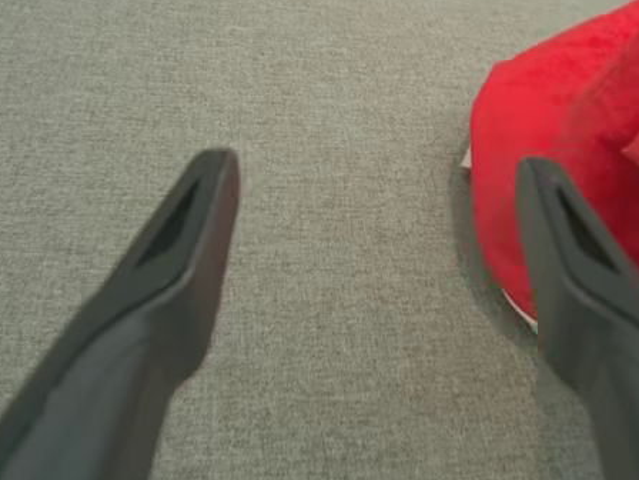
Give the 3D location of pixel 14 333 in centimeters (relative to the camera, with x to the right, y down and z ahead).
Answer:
(-8.4, 2.5, 20.2)

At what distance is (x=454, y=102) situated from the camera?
0.300 meters

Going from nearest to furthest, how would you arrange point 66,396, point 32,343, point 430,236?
point 66,396
point 32,343
point 430,236

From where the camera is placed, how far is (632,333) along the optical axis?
0.079 m

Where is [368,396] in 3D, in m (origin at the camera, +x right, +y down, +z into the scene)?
(0.014, 0.044, 0.207)

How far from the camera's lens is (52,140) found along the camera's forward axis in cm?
24.9

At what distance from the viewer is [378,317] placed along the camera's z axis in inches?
8.82

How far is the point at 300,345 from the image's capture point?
0.702 ft

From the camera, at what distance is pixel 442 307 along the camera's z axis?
0.753 ft

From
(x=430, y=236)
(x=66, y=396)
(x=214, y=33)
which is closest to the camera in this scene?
(x=66, y=396)

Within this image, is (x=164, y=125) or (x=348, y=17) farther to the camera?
(x=348, y=17)

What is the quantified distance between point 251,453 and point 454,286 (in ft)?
0.283

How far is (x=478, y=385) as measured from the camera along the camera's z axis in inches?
8.45

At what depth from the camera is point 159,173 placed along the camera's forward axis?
24.6 centimetres

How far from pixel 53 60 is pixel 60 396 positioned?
0.779ft

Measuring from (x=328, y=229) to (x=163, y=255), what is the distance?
0.156m

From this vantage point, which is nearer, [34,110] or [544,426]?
[544,426]

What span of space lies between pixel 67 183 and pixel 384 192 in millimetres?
110

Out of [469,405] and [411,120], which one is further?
[411,120]

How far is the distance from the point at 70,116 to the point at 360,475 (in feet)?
0.531

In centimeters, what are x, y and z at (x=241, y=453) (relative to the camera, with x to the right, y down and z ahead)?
(-2.0, 5.5, 19.2)

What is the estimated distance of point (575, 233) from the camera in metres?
0.093
